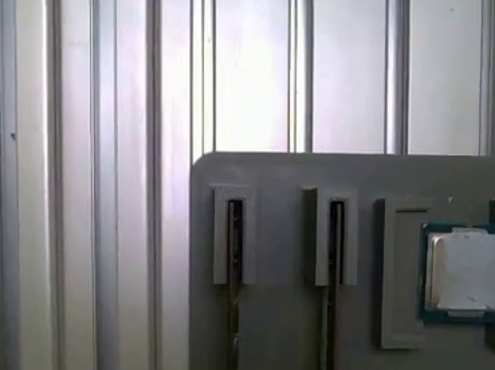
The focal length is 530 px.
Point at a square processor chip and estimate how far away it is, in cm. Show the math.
Pixel: (467, 260)
Edges: (466, 322), (469, 225)
Size in pixels = sqrt((469 - 466)**2 + (322 - 225)**2) = 97 px
True size ~ 3.7 cm
Distance from the camera = focal length * true size / size in pixels = 530 * 3.7 / 97 = 20.2 cm
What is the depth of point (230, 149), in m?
0.212
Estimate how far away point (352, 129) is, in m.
0.212
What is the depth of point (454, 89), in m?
0.213
